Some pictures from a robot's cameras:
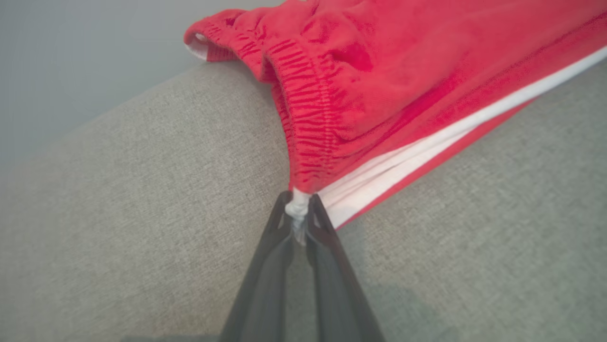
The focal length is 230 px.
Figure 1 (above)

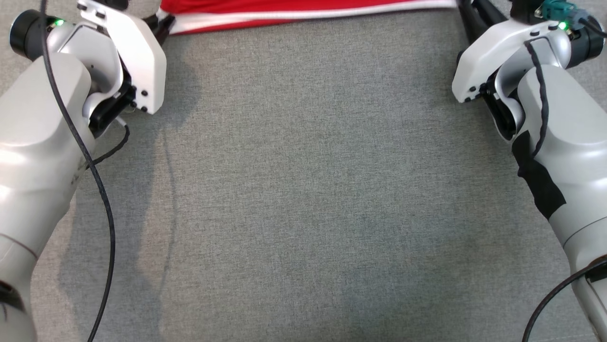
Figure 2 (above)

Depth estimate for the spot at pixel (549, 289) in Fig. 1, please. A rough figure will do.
10 centimeters.
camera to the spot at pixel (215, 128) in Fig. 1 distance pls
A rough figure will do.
15 centimeters.
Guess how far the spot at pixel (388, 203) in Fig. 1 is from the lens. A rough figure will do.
12 centimeters.
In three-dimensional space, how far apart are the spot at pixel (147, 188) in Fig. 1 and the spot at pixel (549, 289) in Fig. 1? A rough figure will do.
21 centimeters.
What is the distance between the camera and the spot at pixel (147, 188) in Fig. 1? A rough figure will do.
14 centimeters.
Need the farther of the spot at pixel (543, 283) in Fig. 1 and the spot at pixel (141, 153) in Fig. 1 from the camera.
The spot at pixel (141, 153) in Fig. 1.
